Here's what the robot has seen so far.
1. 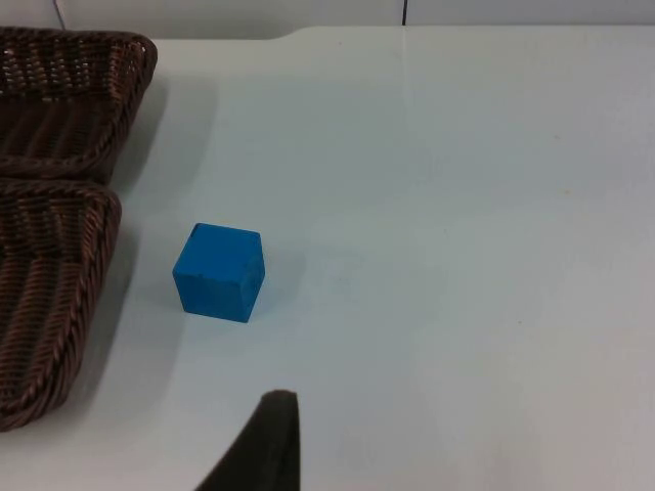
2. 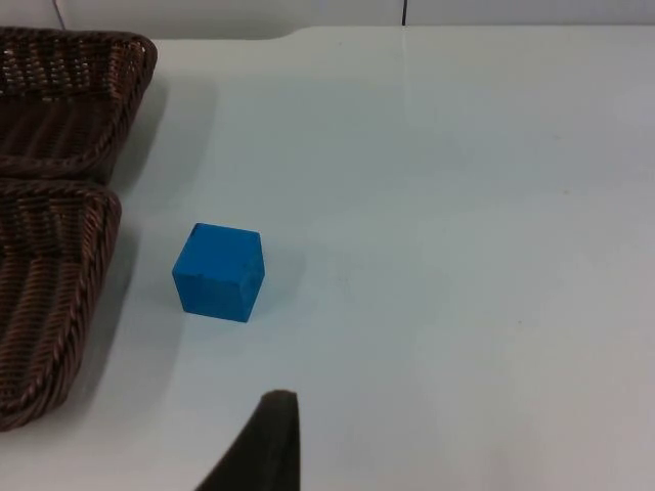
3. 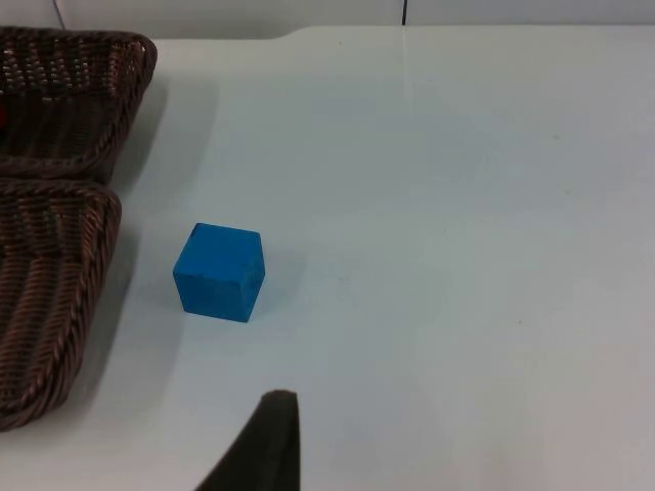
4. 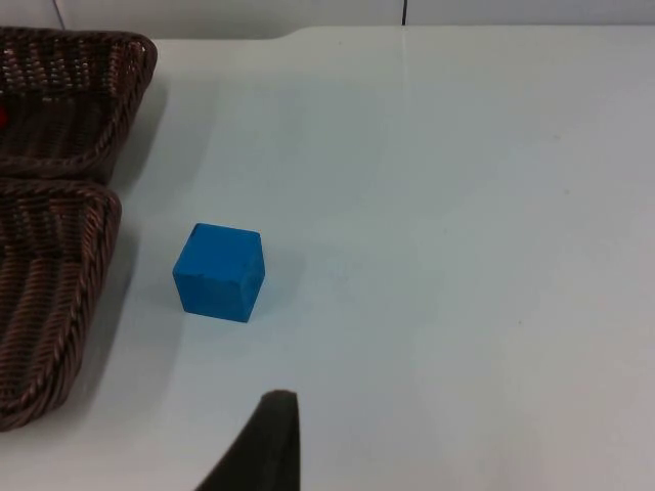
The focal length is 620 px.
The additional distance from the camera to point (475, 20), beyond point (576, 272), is 9 inches.
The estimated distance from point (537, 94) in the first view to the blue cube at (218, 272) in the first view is 16 inches.
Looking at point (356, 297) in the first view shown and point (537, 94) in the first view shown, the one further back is point (537, 94) in the first view shown.
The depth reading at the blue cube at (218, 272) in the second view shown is 17 inches.
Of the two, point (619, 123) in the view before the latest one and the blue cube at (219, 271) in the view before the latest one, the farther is point (619, 123) in the view before the latest one.
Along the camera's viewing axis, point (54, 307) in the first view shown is 18 inches out.
